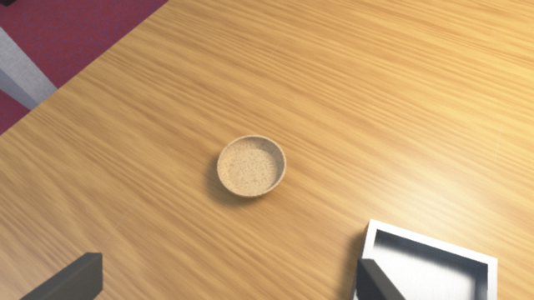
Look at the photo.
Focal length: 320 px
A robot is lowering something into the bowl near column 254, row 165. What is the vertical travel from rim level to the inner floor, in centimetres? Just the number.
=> 1.8
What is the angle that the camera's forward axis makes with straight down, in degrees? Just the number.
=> 31
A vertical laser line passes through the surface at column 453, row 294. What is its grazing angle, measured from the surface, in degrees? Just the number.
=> 90
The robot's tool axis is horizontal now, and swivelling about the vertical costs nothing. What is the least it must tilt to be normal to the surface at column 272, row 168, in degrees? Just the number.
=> 90
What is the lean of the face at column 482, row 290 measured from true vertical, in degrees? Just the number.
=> 0
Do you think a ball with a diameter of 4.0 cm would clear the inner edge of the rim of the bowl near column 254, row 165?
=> yes
